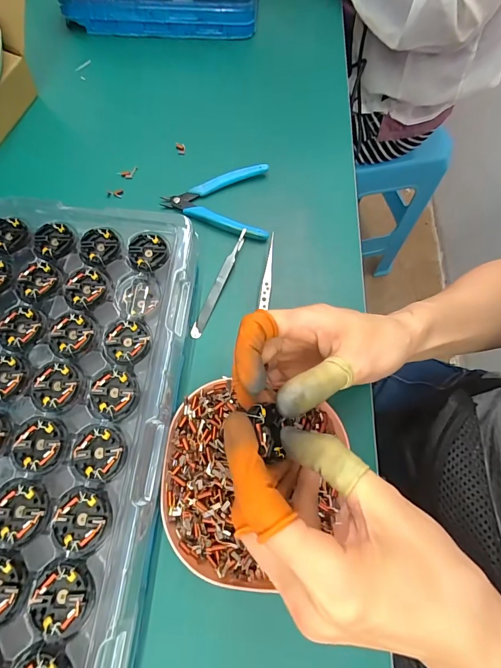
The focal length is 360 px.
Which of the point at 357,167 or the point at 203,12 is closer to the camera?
the point at 203,12

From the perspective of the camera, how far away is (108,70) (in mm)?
518

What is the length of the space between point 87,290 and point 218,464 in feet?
0.546

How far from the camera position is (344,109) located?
2.378 ft

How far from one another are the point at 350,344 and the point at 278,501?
105 millimetres

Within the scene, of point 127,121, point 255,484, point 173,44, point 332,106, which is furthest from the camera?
point 332,106

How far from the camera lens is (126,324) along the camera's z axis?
257 millimetres

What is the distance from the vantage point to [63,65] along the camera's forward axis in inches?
19.98

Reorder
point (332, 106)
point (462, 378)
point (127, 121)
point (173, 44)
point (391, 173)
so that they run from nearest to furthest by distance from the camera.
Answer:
point (462, 378), point (173, 44), point (127, 121), point (332, 106), point (391, 173)

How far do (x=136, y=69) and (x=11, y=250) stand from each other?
434mm

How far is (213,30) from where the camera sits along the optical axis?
455 millimetres

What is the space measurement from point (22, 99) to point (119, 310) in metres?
0.355

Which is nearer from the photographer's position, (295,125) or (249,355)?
(249,355)

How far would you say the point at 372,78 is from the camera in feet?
1.849

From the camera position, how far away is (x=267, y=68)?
547mm

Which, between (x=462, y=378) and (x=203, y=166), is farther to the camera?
(x=203, y=166)

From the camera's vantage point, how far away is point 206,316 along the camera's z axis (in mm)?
329

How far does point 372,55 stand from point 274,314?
55.3 cm

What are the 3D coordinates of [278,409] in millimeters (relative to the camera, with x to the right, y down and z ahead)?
(14, 41, 211)

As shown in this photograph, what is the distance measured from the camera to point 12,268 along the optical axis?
26.4 cm

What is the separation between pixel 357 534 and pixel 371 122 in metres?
0.701

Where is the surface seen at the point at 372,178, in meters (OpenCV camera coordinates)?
(0.259, -0.343, 0.776)

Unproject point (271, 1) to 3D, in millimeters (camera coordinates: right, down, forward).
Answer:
(28, -467, 459)
